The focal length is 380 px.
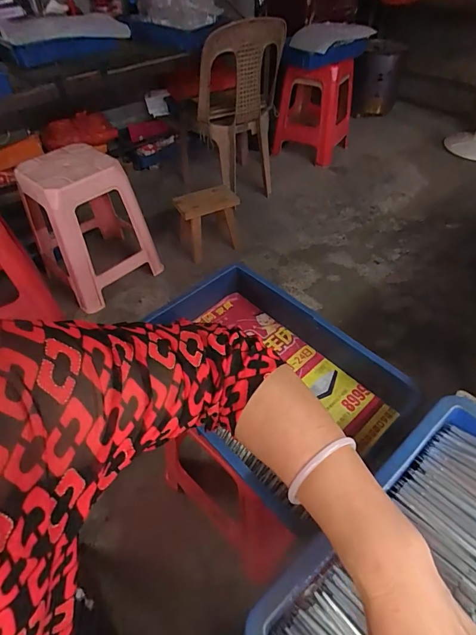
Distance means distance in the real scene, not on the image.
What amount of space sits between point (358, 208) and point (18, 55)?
1419mm

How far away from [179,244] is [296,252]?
49.9 cm

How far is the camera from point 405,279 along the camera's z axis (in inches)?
58.46

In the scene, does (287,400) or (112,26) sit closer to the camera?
(287,400)

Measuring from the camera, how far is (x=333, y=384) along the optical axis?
0.67 metres

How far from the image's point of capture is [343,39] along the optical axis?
1624 mm

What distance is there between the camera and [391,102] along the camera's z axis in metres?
2.23

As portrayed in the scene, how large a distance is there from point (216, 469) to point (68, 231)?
0.88 meters

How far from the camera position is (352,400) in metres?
0.65

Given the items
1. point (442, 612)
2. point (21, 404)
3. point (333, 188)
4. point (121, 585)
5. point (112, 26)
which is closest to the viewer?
point (21, 404)

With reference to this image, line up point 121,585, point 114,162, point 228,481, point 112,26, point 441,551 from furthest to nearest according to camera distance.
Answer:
point 112,26 → point 114,162 → point 228,481 → point 121,585 → point 441,551

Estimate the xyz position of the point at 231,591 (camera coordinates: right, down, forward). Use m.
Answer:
(-0.014, 0.600, 0.839)

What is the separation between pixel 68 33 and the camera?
1.21 metres

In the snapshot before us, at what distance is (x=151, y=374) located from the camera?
0.26 m

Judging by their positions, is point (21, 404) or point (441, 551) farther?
point (441, 551)

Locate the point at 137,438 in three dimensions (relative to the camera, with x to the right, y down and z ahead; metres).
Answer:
(-0.067, 0.081, 0.255)

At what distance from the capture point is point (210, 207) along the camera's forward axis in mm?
1434

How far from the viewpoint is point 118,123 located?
188.2cm

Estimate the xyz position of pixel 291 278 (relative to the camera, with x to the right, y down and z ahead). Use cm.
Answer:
(21.0, -15.2, 149.1)

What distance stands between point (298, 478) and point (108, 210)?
1.41 metres

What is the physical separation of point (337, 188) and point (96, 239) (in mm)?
1137

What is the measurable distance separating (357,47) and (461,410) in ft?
6.12

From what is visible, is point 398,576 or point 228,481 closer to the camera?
point 398,576
